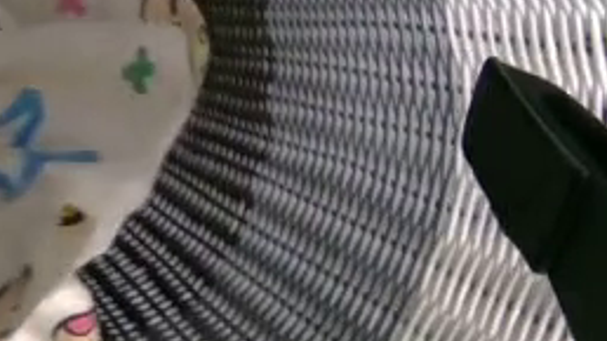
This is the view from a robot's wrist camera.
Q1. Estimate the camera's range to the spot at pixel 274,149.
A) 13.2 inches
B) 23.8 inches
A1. B) 23.8 inches

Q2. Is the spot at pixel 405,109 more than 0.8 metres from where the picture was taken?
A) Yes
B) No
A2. B) No

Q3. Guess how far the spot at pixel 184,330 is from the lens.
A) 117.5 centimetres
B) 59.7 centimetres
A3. B) 59.7 centimetres

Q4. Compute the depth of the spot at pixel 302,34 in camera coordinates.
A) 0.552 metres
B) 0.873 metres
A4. A) 0.552 metres

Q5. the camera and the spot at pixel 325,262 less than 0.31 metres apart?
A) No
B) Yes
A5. A) No

